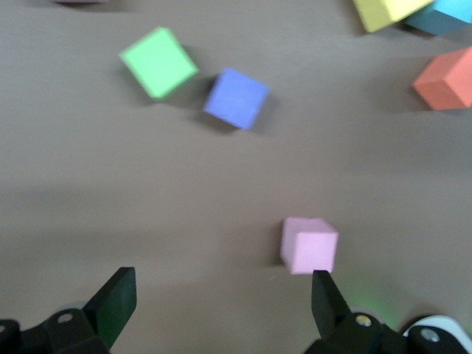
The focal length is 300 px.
- How far ahead along the tool axis is the pink block @ <308, 245> from the TCP?
A: 15.5 centimetres
B: 23.7 centimetres
- B: 23.7 centimetres
- in the cam frame, jaws up or down toward the orange block @ <453, 80>
A: down
B: up
- B: up
- From the tips of the fingers, how far forward along the approach axis is the orange block @ <453, 80>?
A: 25.6 centimetres
B: 5.6 centimetres
C: 12.0 centimetres
- A: 25.6 centimetres
- How far do the arm's fingertips sit from the blue cube @ <236, 98>?
A: 13.6 centimetres
B: 25.5 centimetres
C: 7.3 centimetres
- B: 25.5 centimetres
